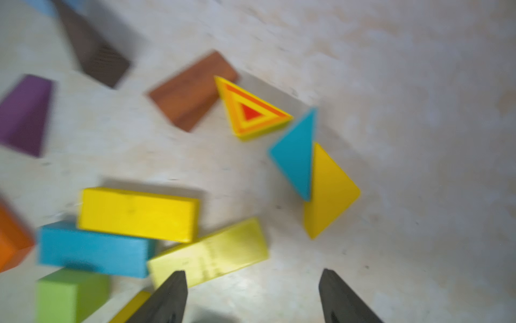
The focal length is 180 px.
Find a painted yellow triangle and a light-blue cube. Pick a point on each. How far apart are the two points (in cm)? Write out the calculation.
Painted yellow triangle: pixel (273, 119), depth ≈ 11.3 cm
Light-blue cube: pixel (72, 248), depth ≈ 14.1 cm
Difference in the image plane ≈ 17.7 cm
Depth difference = 14.1 − 11.3 = 2.8 cm
Straight-line distance = √(difference in the image plane² + depth difference²) = √(17.7² + 2.8²) = 17.9 cm
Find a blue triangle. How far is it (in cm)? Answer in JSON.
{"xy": [291, 153], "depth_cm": 11.2}
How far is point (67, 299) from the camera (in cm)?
12.5
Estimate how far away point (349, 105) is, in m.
0.134
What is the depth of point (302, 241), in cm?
14.0
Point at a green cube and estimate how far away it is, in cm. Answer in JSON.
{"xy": [72, 292], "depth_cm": 12.5}
